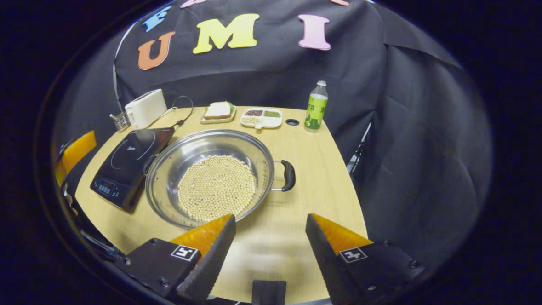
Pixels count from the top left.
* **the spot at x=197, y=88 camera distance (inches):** 28.1
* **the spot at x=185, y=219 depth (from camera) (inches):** 8.8
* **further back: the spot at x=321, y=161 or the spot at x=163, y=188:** spot at x=321, y=161
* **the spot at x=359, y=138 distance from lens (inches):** 35.2
